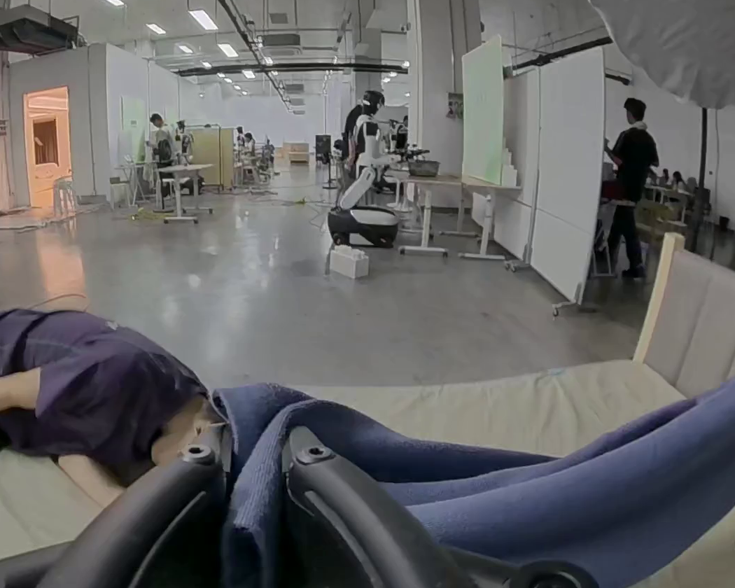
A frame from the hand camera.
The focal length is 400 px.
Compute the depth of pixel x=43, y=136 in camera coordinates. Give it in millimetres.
5002 millimetres.

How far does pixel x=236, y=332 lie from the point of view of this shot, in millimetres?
2268 millimetres.

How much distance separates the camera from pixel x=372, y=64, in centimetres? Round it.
635 centimetres.

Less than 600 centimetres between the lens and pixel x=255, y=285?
Yep.

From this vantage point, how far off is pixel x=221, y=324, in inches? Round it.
92 inches.

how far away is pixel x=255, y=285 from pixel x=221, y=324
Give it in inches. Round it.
27 inches.

